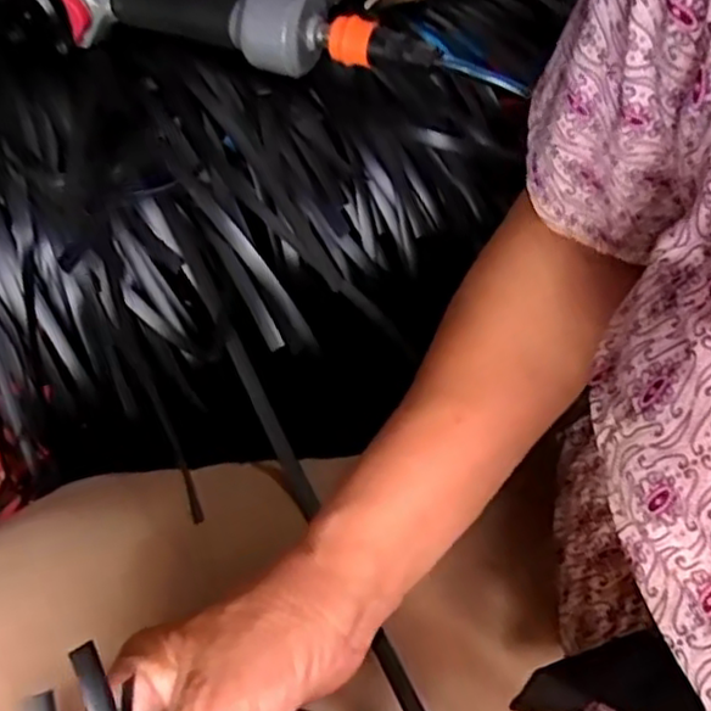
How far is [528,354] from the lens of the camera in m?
0.35

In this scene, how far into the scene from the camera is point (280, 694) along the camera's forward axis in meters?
0.30

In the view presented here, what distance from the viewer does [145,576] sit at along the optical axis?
37.5 cm

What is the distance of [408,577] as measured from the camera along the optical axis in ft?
1.11

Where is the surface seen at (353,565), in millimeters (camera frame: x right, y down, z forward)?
(0, 83, 322)

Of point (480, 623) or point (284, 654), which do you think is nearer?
point (284, 654)

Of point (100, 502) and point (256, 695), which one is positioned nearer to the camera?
point (256, 695)

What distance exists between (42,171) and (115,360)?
117 millimetres

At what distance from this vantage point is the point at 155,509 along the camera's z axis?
1.291ft

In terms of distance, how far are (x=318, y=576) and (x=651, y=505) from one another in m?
0.14

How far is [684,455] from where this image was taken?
0.22 m

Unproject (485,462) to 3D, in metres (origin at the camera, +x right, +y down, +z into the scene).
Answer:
(0.057, 0.046, 0.345)

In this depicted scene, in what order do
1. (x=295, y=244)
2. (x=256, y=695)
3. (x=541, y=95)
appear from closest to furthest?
(x=256, y=695)
(x=541, y=95)
(x=295, y=244)

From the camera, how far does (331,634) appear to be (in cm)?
31.2

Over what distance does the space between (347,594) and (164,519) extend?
114mm

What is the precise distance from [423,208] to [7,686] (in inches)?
13.23

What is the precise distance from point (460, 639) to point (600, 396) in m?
0.18

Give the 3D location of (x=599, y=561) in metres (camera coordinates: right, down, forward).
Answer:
(0.106, 0.089, 0.343)

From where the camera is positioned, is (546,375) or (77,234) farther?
(77,234)

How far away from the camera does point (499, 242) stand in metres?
0.37

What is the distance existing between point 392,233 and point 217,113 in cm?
13.5

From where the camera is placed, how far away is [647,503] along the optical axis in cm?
23.8

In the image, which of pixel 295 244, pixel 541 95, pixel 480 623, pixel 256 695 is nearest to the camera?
pixel 256 695
